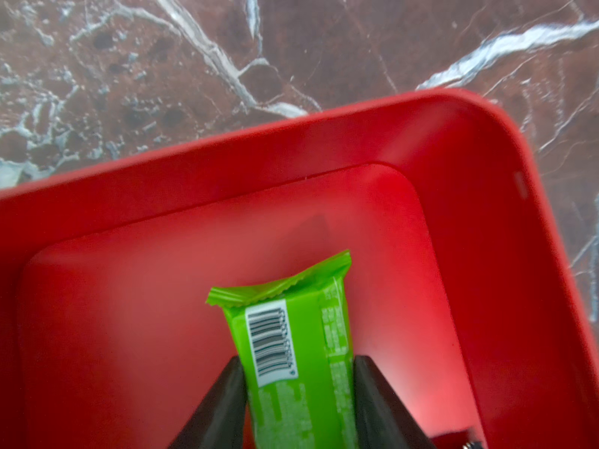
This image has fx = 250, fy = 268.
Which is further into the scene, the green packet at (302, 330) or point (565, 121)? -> point (565, 121)
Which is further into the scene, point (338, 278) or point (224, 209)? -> point (224, 209)
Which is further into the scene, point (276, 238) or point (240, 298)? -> point (276, 238)
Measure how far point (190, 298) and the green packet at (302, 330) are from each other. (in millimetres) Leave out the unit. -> 54
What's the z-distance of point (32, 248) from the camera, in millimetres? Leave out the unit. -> 106
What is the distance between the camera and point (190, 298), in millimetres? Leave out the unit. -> 110
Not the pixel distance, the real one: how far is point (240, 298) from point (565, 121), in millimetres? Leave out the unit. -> 173
